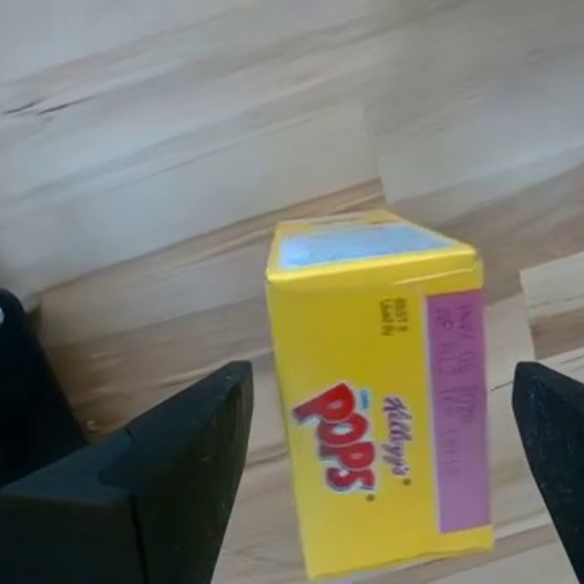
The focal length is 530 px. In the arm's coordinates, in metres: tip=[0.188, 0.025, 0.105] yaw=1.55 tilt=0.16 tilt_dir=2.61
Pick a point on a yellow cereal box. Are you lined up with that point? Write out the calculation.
Yellow cereal box: pixel (378, 390)
Going straight down, the gripper lands at: (388, 383)
Gap right in the image ~ -0.002 m
Gap up in the image ~ -0.001 m
Image right, in the arm's axes = (cos(yaw), sin(yaw)) = (cos(1.55), sin(1.55)) = (0.021, 1.000)
Image up, in the arm's axes = (-sin(yaw), cos(yaw)) = (-1.000, 0.021)
Move = gap right * image right + gap up * image up = -0.002 * (0.021, 1.000) + (-0.001) * (-1.000, 0.021) = (0.001, -0.002) m
New position = tip + move = (0.188, 0.025) + (0.001, -0.002) = (0.189, 0.023) m
Length of the move = sqrt(0.001**2 + (-0.002)**2) = 0.002 m
Lined up (within 0.02 m)? 0.002 < 0.02, so yes
